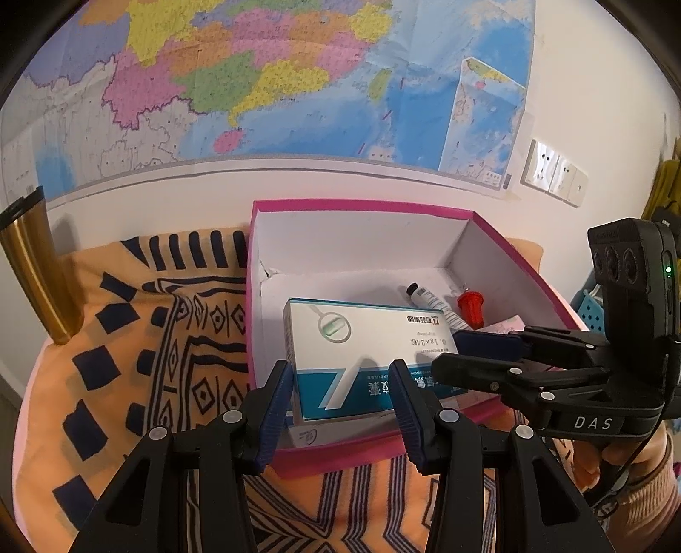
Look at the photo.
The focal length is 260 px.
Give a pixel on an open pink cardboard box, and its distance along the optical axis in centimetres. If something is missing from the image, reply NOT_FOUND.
<357, 209>, 29 cm
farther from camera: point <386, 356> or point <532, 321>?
It would be point <532, 321>.
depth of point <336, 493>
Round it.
I'd estimate 16 cm.
